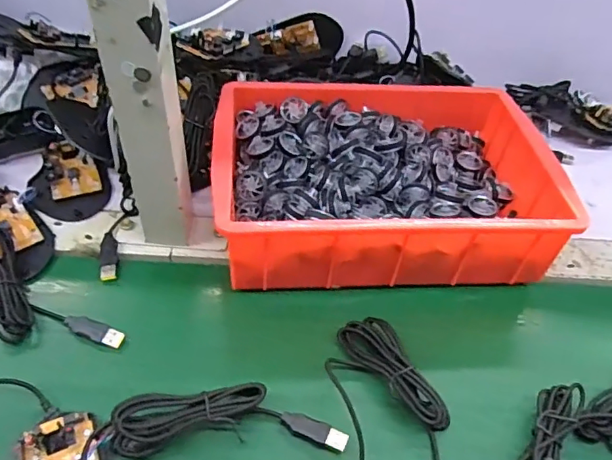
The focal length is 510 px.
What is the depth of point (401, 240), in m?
0.438
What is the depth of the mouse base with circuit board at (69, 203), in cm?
49.8
